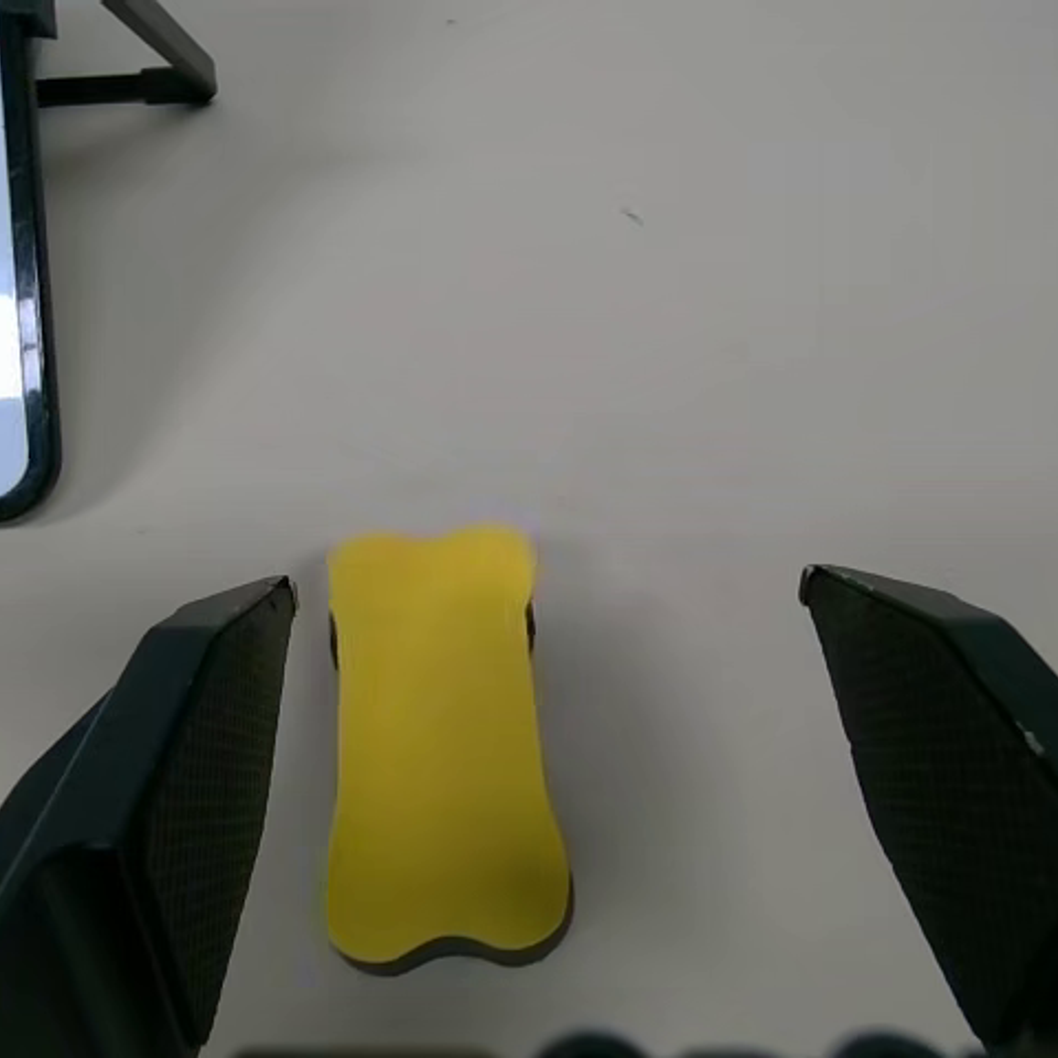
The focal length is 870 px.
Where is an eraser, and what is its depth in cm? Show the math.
Pixel: (435, 752)
Opposite edges: (423, 538), (453, 953)
Size in pixels = √((453 − 423)² + (953 − 538)²) = 416 px
Actual size ≈ 5.5 cm
Distance from the camera = focal length × actual size / size in pixels = 870 × 5.5 / 416 = 11.5 cm
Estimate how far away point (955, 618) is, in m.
0.08
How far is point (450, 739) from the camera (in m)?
0.12
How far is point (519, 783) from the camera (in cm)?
11.4
